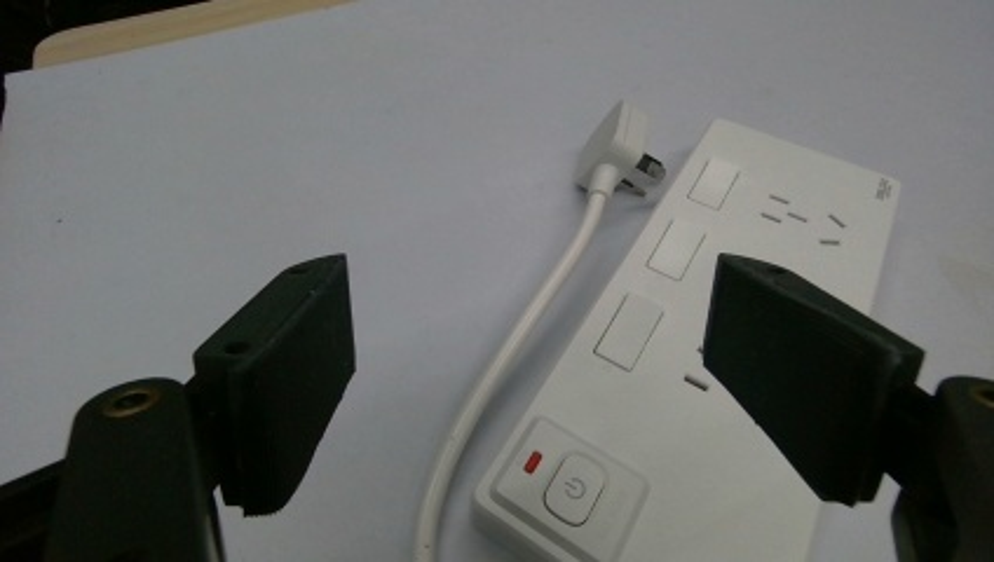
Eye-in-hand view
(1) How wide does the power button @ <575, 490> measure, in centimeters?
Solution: 1.3
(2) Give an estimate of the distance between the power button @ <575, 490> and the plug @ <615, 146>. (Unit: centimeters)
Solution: 14.7
